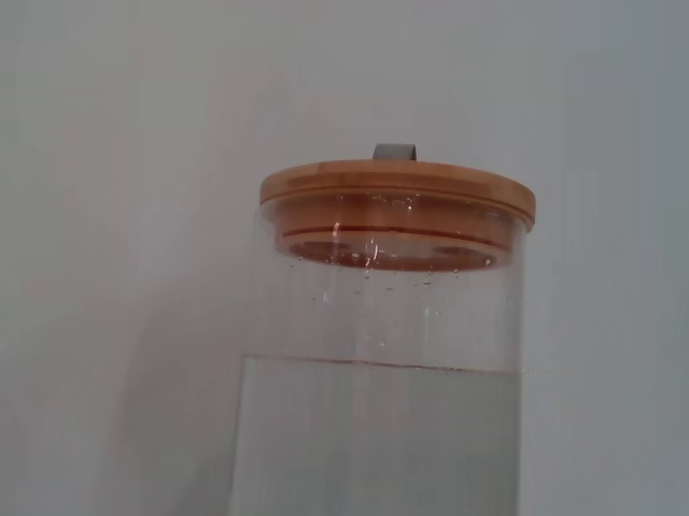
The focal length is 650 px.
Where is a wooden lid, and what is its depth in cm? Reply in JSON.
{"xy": [393, 176], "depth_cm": 28.9}
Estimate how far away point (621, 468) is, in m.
0.464
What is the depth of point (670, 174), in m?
0.518
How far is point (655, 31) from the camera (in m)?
0.543
